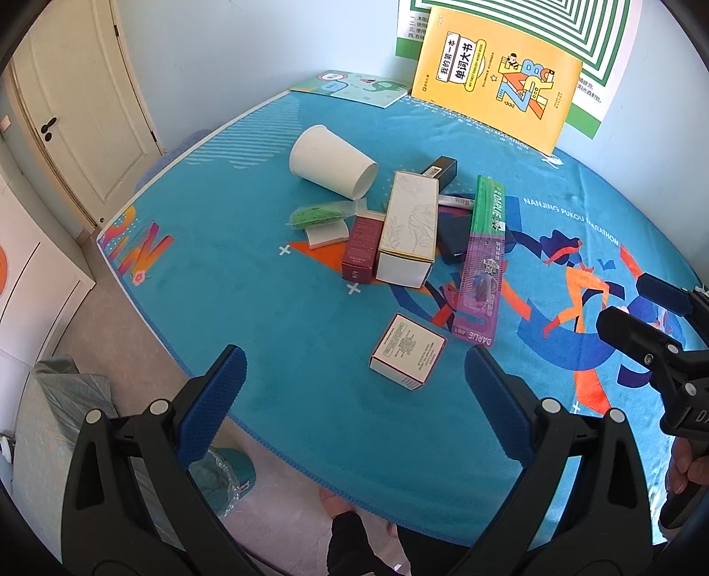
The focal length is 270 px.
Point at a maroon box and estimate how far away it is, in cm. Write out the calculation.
Position in the image: (362, 250)
Endpoints: (355, 282), (368, 212)
Apparent span = sqrt((368 - 355)^2 + (282 - 212)^2) = 71 px
Actual span ≈ 7.0 cm
Distance = focal length * actual span / apparent span = 270 * 7.0 / 71 = 26.6 cm
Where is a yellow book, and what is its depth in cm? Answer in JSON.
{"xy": [493, 73], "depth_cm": 37.1}
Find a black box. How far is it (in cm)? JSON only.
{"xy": [441, 169], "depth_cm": 31.0}
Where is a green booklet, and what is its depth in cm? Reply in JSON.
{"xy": [352, 86], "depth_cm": 51.2}
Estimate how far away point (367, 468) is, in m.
0.174
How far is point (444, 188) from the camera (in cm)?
32.4
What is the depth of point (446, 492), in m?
0.160
